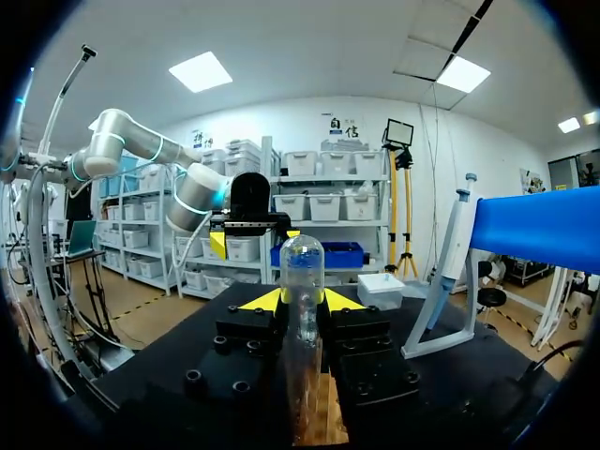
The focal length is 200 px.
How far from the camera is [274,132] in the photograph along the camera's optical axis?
238.3cm

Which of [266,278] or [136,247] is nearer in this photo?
[266,278]

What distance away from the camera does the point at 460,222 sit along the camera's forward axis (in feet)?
0.635

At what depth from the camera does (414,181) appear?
2177 mm

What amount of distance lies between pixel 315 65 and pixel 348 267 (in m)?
2.131

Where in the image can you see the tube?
(302, 268)

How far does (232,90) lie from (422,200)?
110.94 inches

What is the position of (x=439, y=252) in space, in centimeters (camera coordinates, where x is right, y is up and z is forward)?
(178.3, -44.9, 214.1)

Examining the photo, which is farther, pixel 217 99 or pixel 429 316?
pixel 217 99

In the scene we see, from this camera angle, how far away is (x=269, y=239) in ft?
6.058

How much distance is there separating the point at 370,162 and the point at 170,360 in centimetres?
190.6

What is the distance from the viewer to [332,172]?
1812mm

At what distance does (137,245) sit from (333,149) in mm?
3148

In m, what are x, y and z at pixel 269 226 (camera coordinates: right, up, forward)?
(-0.058, -0.013, 0.333)

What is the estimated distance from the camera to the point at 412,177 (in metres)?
2.181

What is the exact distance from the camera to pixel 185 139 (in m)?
2.550

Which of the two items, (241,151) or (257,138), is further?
(257,138)

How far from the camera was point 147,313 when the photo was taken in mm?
1405
